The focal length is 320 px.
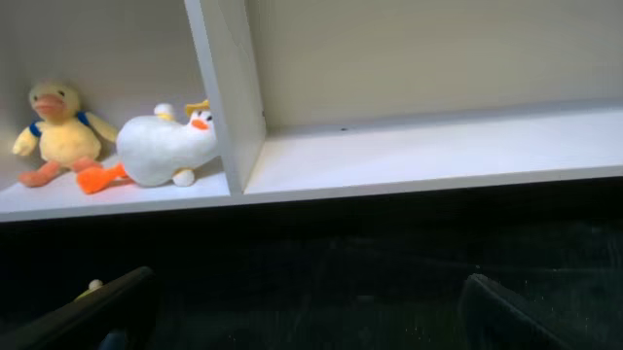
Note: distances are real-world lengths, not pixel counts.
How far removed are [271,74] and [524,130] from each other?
334 mm

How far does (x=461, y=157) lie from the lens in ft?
1.112

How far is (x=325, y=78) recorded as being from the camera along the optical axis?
1.481 feet

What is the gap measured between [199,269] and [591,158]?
417 mm

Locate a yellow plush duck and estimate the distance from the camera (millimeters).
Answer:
[59,126], 399 millimeters

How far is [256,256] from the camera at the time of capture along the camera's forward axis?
361mm

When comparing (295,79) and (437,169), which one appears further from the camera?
(295,79)

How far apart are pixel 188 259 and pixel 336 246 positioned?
0.172 m

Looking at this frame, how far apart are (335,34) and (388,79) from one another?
97 millimetres

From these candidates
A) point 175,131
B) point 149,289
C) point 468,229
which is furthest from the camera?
point 468,229

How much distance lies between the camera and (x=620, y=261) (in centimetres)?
30.2

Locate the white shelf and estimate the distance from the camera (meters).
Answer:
[438, 146], 0.371 meters

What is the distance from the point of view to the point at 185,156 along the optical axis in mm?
337

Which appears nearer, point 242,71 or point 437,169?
point 437,169

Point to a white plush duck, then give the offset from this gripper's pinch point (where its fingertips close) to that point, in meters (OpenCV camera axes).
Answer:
[161,146], offset (-0.154, -0.063, 0.229)

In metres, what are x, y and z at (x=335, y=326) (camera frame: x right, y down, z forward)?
(0.022, 0.127, 0.272)

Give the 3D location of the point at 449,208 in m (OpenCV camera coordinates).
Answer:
(0.174, 0.038, 0.396)

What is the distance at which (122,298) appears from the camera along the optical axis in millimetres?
78

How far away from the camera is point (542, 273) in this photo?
29.8 centimetres

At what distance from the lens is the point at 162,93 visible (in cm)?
44.4
